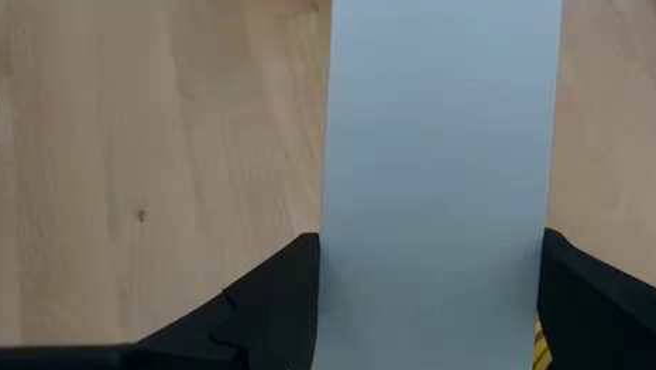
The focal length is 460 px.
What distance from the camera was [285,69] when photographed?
0.265 meters

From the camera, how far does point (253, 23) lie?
276 mm

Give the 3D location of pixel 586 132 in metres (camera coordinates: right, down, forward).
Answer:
(0.143, -0.029, 0.241)

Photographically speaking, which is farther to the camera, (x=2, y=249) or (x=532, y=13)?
(x=2, y=249)

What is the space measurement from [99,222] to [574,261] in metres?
0.228

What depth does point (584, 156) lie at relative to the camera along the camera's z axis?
236 millimetres

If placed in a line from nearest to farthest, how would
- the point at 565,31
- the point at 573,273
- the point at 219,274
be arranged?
the point at 573,273 → the point at 219,274 → the point at 565,31

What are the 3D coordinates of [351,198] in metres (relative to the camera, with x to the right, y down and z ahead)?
(0.006, 0.003, 0.104)

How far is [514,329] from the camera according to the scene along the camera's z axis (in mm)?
100

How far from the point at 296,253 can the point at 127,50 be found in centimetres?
22.9

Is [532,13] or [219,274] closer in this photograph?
[532,13]

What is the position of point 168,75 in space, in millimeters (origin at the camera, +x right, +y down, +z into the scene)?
(-89, -61, 268)

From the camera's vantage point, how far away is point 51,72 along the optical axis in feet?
0.899

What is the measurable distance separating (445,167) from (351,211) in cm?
2.3

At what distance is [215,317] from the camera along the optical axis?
0.071 meters

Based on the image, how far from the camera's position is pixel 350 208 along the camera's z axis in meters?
0.104

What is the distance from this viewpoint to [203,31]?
10.88 inches

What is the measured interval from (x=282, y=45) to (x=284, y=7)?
2.7 centimetres

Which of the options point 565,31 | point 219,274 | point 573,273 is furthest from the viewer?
point 565,31

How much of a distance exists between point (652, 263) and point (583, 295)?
0.612 feet

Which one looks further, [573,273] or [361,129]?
[361,129]

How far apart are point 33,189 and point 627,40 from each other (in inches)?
13.45

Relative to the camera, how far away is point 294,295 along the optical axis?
0.083 m
